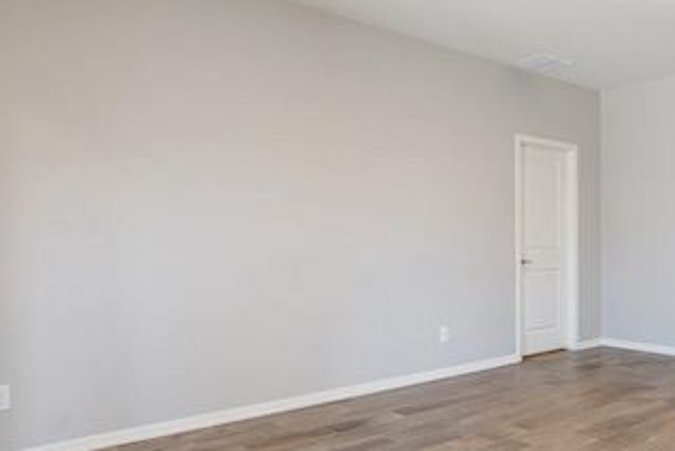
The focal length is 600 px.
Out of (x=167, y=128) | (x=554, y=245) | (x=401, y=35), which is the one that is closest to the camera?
(x=167, y=128)

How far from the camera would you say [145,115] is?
373 centimetres

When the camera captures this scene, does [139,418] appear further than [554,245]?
No

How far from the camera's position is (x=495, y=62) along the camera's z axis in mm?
5262

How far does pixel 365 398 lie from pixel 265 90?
7.33 feet

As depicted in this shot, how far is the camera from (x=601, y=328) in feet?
19.8

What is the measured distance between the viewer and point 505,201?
5272 millimetres

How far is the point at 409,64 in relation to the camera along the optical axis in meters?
4.76

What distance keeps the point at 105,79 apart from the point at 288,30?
3.97 ft

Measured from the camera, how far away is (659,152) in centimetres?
549

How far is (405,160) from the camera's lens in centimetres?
469

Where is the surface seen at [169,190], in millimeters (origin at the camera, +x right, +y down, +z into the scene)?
(-931, -199, 3771)

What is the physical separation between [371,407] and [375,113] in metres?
2.14

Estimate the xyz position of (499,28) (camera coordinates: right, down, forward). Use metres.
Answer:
(1.25, -1.49, 4.43)

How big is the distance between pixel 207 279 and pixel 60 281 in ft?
2.47

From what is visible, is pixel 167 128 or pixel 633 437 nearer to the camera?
pixel 633 437

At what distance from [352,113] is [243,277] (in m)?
1.42

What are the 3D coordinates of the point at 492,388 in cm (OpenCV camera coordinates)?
(121, 125, 442)

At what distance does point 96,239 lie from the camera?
11.7ft

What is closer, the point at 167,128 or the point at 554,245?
the point at 167,128

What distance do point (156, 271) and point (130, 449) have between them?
980 millimetres

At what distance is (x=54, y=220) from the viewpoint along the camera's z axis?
11.4 ft

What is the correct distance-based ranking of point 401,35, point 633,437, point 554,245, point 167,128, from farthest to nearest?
point 554,245, point 401,35, point 167,128, point 633,437
